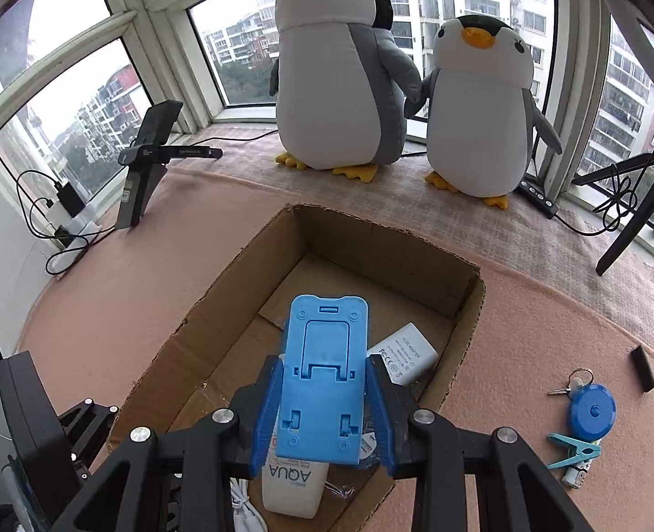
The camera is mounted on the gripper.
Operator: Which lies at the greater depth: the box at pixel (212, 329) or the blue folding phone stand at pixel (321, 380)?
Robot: the box
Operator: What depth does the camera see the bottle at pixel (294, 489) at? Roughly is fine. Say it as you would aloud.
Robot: thirteen centimetres
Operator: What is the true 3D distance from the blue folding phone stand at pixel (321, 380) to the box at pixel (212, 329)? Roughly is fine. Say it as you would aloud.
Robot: thirteen centimetres
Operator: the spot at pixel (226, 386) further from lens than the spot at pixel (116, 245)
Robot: nope
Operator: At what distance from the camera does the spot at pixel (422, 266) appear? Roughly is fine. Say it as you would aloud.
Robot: twenty centimetres
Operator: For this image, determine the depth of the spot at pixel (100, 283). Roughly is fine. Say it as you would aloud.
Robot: thirty-two centimetres
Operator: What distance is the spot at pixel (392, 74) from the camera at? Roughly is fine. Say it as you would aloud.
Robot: twenty-five centimetres
